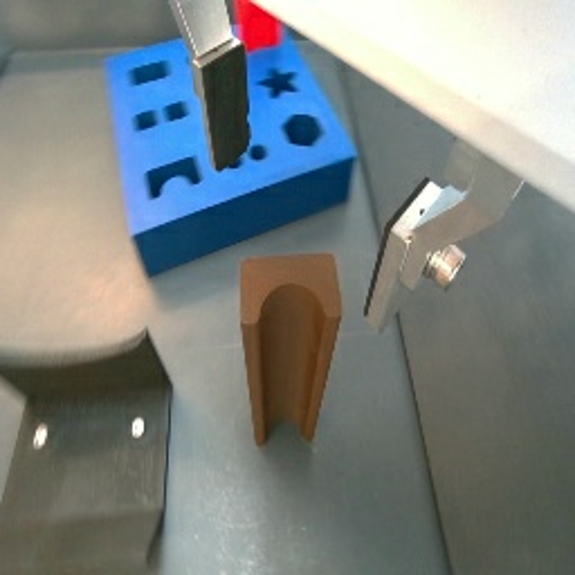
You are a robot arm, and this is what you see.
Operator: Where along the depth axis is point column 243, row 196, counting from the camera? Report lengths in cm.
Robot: 33.4 centimetres
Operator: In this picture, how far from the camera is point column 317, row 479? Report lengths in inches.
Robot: 10.7 inches
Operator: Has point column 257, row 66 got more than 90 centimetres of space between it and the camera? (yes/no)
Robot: no
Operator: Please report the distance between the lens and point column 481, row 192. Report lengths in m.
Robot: 0.091 metres
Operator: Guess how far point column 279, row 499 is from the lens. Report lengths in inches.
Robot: 10.5 inches
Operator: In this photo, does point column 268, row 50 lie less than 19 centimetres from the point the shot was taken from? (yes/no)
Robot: no
